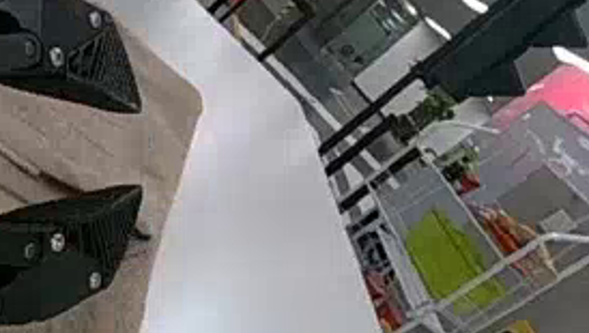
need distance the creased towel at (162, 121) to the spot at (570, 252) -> Somewhere around 198.4 centimetres.
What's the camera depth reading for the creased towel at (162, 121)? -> Maybe 41.9 centimetres.
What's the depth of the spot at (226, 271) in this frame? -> Roughly 39.6 centimetres from the viewpoint.
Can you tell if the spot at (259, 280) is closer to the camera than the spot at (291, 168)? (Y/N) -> Y.
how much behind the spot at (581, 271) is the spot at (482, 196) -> The gap is 46.1 centimetres.
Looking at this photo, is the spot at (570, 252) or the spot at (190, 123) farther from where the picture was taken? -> My answer is the spot at (570, 252).
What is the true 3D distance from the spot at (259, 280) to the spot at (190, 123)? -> About 16.4 centimetres apart.
